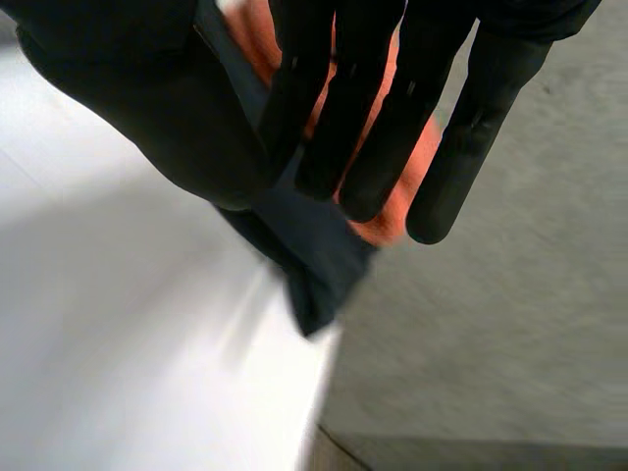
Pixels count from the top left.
Point (249, 428) nearer to the lens than point (507, 433)?
Yes

Is point (242, 244) further away from the camera than point (102, 125)?
Yes

Which of point (110, 381) and point (296, 415) is at the greater distance from the camera?
point (296, 415)

Judging from the image, how far is point (242, 244) from point (296, 415)? I need it in mm.
112

Tell me the distance between the camera and point (252, 397). I need it in mm.
214

